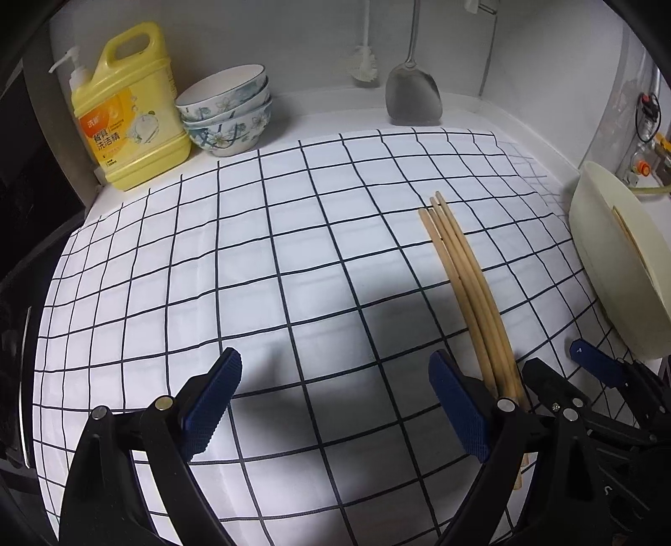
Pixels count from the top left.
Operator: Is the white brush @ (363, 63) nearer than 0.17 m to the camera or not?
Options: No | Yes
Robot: No
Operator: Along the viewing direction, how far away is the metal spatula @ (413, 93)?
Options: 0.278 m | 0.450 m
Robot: 0.278 m
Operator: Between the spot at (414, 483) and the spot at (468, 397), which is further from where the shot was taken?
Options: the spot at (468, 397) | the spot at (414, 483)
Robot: the spot at (414, 483)
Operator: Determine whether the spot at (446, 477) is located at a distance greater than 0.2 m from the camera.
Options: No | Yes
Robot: No
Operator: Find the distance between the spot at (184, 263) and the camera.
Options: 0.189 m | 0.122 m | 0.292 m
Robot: 0.189 m
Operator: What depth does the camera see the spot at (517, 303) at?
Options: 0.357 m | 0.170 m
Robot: 0.170 m
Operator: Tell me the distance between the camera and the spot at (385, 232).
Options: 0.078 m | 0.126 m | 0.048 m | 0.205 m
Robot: 0.205 m
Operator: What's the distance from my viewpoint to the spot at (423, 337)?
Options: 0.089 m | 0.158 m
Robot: 0.158 m
